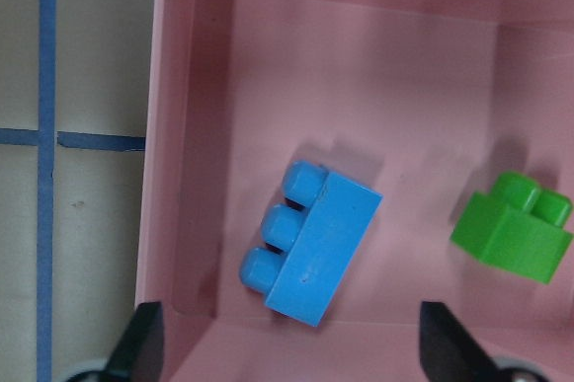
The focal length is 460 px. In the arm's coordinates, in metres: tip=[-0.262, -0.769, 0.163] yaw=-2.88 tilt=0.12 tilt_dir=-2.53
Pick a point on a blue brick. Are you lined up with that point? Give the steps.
Blue brick: at (315, 239)
Going straight down, the gripper lands at: (254, 215)
Offset right in the image ≈ 0.035 m
Offset up in the image ≈ -0.009 m
Image right, in the arm's axes = (cos(yaw), sin(yaw)) = (cos(-2.88), sin(-2.88)) = (-0.966, -0.259)
Image up, in the arm's axes = (-sin(yaw), cos(yaw)) = (0.259, -0.966)
Move = offset right · image right + offset up · image up = 0.035 · (-0.966, -0.259) + (-0.009) · (0.259, -0.966) = (-0.036, 0.000) m
Goal = tip + move = (-0.262, -0.769) + (-0.036, 0.000) = (-0.298, -0.769) m
Length of the move = √((-0.036)² + 0.000²) = 0.036 m
Lined up (within 0.02 m)? 0.036 ≥ 0.02, so no
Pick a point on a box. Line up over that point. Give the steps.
Box: at (399, 60)
Going straight down, the gripper lands at: (254, 215)
Offset right in the image ≈ 0.099 m
Offset up in the image ≈ 0.103 m
Image right, in the arm's axes = (cos(yaw), sin(yaw)) = (cos(-2.88), sin(-2.88)) = (-0.966, -0.259)
Image up, in the arm's axes = (-sin(yaw), cos(yaw)) = (0.259, -0.966)
Move = offset right · image right + offset up · image up = 0.099 · (-0.966, -0.259) + 0.103 · (0.259, -0.966) = (-0.069, -0.125) m
Goal = tip + move = (-0.262, -0.769) + (-0.069, -0.125) = (-0.331, -0.894) m
Length of the move = √((-0.069)² + (-0.125)²) = 0.143 m
Lined up before moving (within 0.02 m)? 0.143 ≥ 0.02, so no
